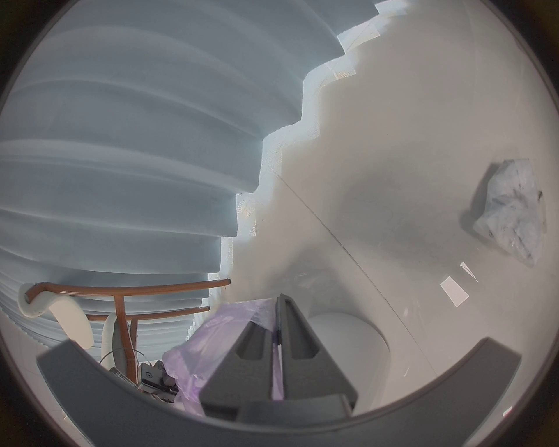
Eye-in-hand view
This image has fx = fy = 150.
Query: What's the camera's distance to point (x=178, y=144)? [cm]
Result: 23.5cm
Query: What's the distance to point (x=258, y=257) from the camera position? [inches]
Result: 15.9in
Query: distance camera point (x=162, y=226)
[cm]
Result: 31.0cm
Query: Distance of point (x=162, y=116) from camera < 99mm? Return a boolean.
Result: False
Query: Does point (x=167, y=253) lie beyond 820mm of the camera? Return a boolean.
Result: False
